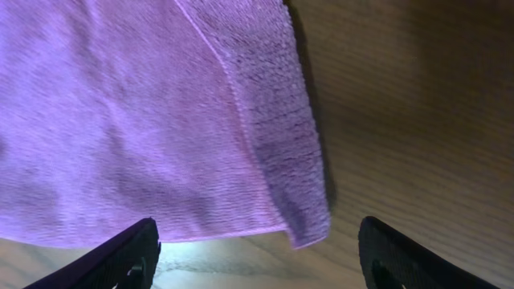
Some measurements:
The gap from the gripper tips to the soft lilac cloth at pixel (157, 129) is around 97 mm.
